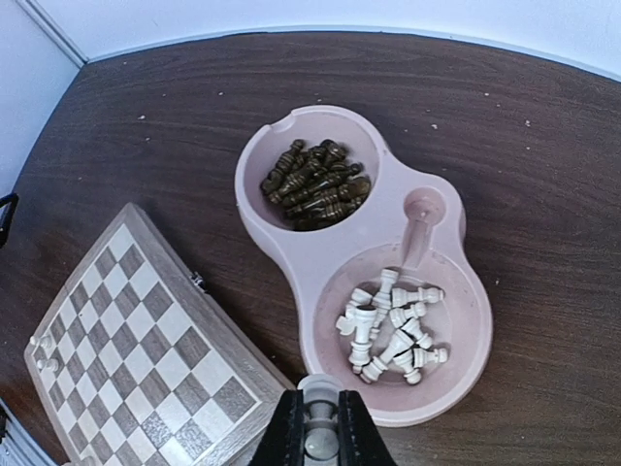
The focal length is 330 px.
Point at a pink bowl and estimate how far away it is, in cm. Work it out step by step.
Pixel: (408, 228)
Edge pixels: (294, 294), (463, 219)
Size in the image = √((463 − 294)² + (294 − 219)²) = 185 px
Actual size ≈ 14.1 cm
Distance from the camera = focal length × actual size / size in the image = 330 × 14.1 / 185 = 25.2 cm
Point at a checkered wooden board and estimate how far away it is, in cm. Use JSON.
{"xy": [146, 390], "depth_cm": 26.2}
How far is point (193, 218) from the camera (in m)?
0.347
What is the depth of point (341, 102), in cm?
36.2
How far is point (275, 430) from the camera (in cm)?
6.7
